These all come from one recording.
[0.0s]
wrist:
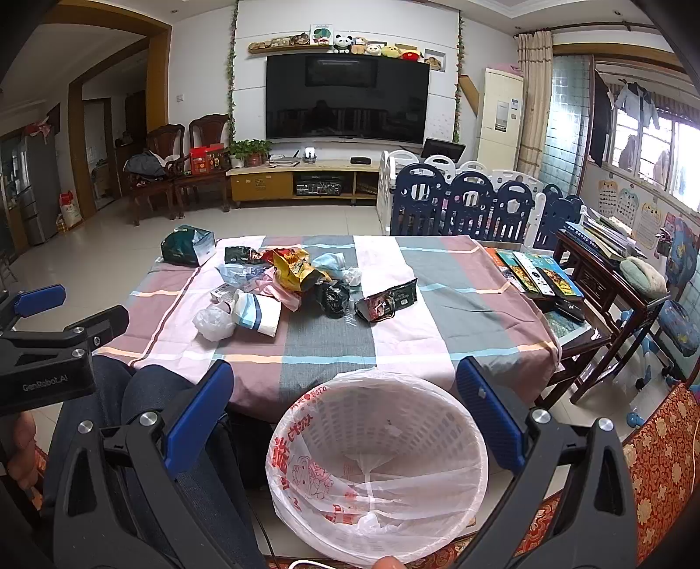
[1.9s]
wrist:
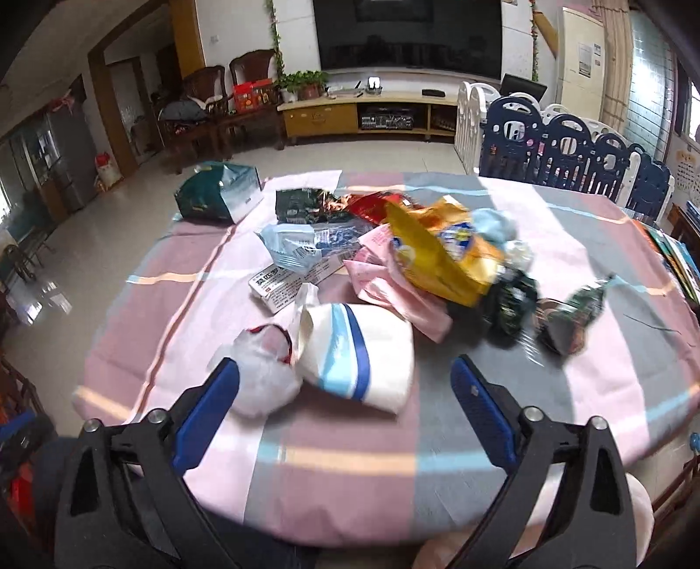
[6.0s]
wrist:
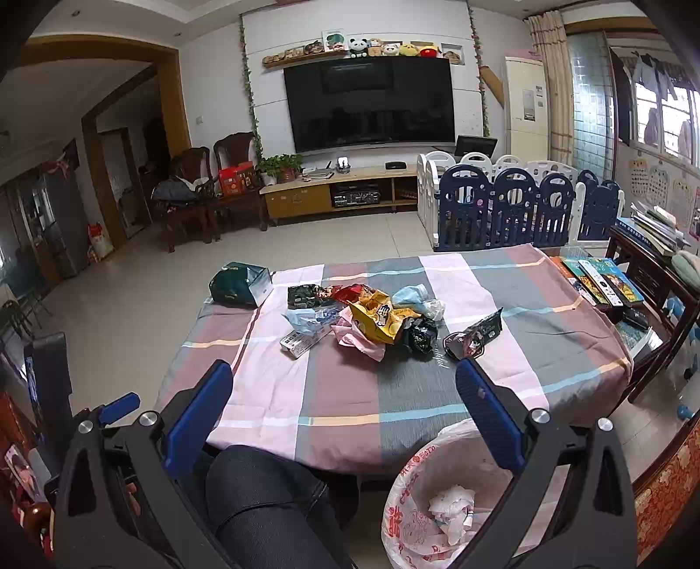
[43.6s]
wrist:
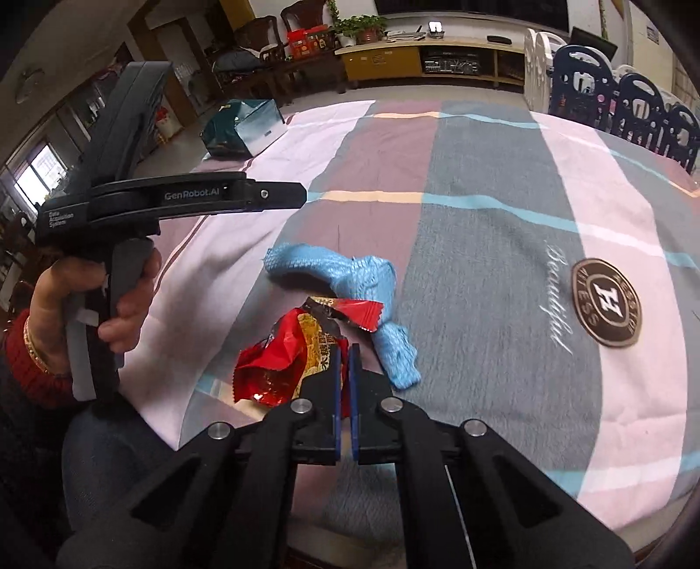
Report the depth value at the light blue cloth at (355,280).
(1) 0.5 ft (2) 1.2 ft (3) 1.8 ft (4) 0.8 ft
1
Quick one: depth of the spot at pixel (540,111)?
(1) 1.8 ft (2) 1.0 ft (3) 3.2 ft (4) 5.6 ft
3
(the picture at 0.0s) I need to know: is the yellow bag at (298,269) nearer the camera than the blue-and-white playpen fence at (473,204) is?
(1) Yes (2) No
1
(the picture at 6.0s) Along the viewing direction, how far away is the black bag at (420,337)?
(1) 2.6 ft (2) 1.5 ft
2
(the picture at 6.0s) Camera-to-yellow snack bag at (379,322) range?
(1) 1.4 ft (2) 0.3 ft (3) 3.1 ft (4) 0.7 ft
1
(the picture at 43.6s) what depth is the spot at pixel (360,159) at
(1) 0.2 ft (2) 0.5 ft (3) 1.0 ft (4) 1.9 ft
3
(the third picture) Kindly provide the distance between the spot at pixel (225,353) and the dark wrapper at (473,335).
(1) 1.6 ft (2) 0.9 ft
1
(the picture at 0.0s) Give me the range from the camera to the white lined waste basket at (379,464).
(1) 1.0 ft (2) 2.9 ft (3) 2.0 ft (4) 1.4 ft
4
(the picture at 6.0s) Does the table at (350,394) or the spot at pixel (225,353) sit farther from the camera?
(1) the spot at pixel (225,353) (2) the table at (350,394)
1
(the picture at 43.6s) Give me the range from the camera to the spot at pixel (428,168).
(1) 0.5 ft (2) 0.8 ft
2
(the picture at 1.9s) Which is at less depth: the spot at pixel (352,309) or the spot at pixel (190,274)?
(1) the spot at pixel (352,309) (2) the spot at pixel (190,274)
1
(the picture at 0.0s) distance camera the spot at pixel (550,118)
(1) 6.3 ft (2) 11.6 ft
1
